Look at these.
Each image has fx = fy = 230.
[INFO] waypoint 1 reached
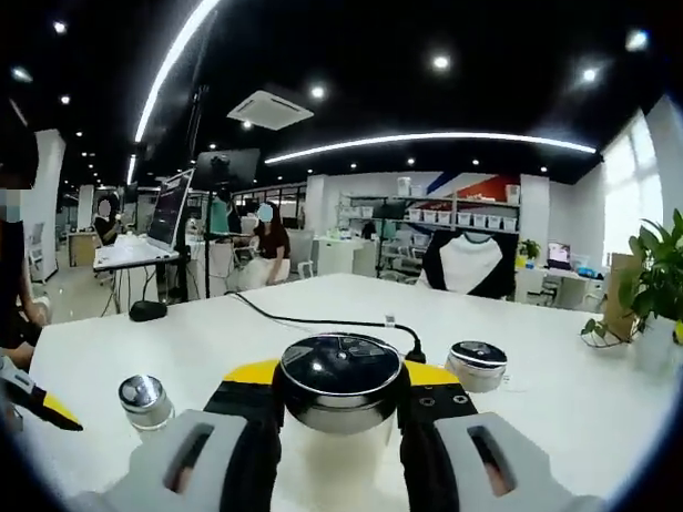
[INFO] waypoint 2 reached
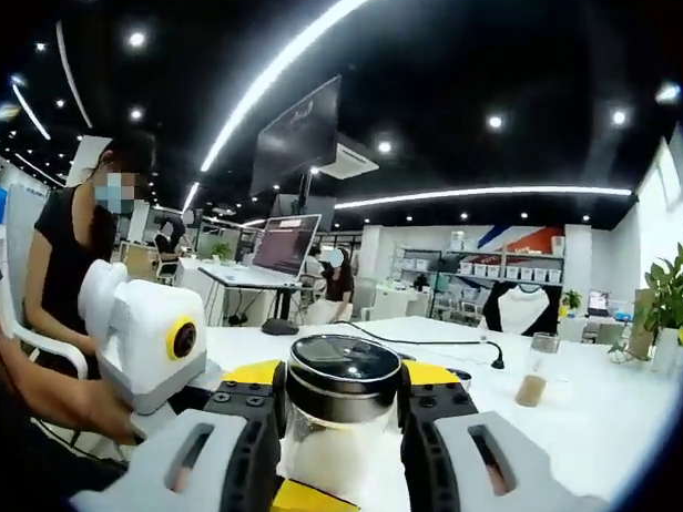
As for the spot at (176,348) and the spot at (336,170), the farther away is the spot at (336,170).
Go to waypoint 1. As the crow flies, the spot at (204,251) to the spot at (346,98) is 2.7 m.
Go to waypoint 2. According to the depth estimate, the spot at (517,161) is 2.5 m from the camera.
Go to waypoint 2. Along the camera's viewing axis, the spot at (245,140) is 3.3 m out.
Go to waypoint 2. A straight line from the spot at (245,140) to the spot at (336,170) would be 1.6 m long.
